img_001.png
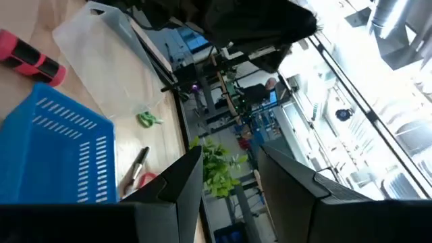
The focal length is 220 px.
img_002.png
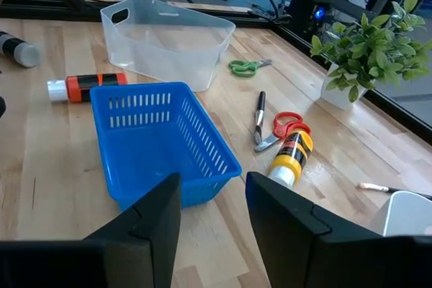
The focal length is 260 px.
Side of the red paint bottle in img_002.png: left.
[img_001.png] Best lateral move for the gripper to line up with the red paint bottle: left.
